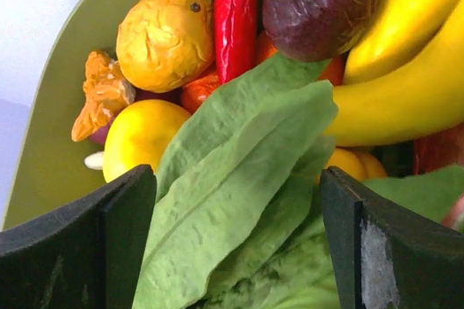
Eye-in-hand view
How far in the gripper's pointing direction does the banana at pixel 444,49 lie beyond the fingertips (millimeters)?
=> 39 mm.
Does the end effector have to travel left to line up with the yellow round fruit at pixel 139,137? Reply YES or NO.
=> YES
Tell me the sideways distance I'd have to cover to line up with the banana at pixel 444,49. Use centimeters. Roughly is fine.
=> Should be 8 cm to the right.
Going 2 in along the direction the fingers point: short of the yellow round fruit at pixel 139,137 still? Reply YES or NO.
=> YES
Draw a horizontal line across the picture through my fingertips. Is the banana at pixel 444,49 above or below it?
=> The banana at pixel 444,49 appears above the fingertips in the picture.
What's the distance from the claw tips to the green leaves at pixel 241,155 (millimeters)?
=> The fingertips are 12 mm from the green leaves at pixel 241,155.
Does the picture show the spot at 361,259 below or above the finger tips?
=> The spot at 361,259 appears below the finger tips in the picture.
